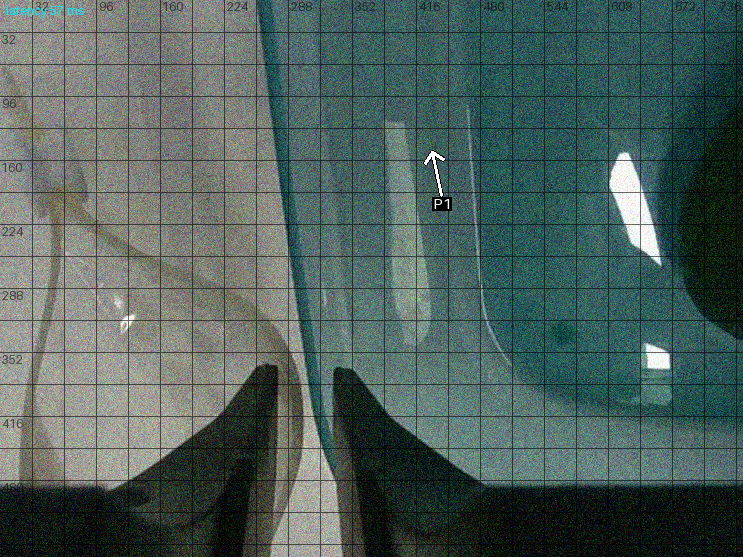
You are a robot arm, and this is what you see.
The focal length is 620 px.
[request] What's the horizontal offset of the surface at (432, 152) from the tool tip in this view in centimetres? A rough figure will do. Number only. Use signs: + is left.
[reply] -4
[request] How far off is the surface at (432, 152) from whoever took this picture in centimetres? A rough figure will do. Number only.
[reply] 21
